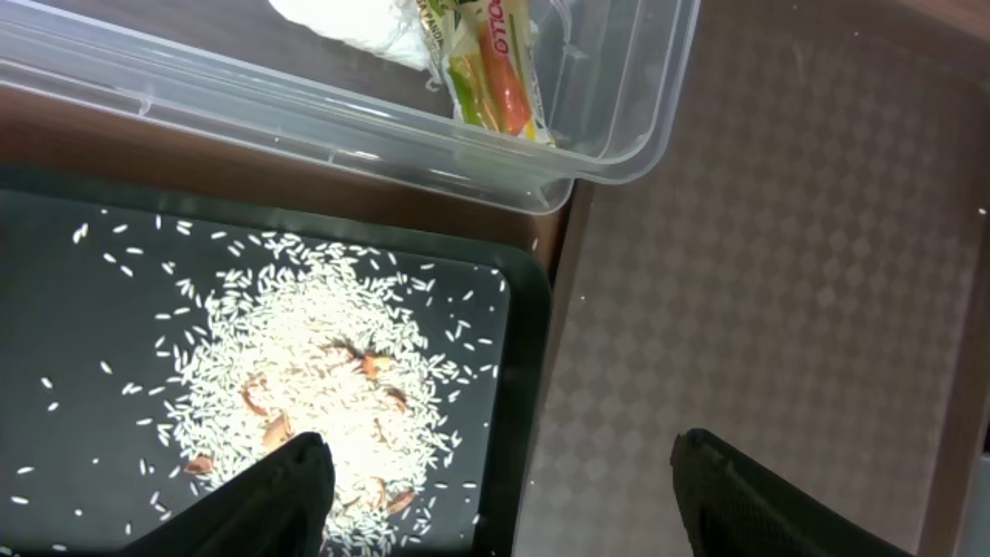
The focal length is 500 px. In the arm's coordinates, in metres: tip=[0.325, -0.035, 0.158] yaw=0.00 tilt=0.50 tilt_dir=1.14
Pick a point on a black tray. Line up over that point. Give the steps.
Black tray: at (64, 327)
Where the gripper would land: (423, 344)
Error right in the picture: about -0.159 m
Error up in the picture: about 0.009 m
Picture right, in the arm's axes = (cos(yaw), sin(yaw)) = (cos(0.00), sin(0.00)) = (1.000, 0.000)
Picture up, in the arm's axes = (-sin(yaw), cos(yaw)) = (0.000, 1.000)
Move = error right * picture right + error up * picture up = -0.159 * (1.000, 0.000) + 0.009 * (0.000, 1.000) = (-0.159, 0.009) m
Goal = tip + move = (0.325, -0.035) + (-0.159, 0.009) = (0.166, -0.026) m
Length of the move = sqrt((-0.159)^2 + 0.009^2) = 0.159 m
Lined up already (within 0.02 m)? 0.159 >= 0.02, so no
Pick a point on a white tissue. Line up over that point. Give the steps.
White tissue: at (376, 25)
Where the gripper would land: (423, 344)
Error right in the picture: about -0.025 m
Error up in the picture: about 0.143 m
Picture right, in the arm's axes = (cos(yaw), sin(yaw)) = (cos(0.00), sin(0.00)) = (1.000, 0.000)
Picture up, in the arm's axes = (-sin(yaw), cos(yaw)) = (0.000, 1.000)
Move = error right * picture right + error up * picture up = -0.025 * (1.000, 0.000) + 0.143 * (0.000, 1.000) = (-0.025, 0.143) m
Goal = tip + move = (0.325, -0.035) + (-0.025, 0.143) = (0.300, 0.108) m
Length of the move = sqrt((-0.025)^2 + 0.143^2) = 0.145 m
Lined up already (within 0.02 m)? 0.145 >= 0.02, so no
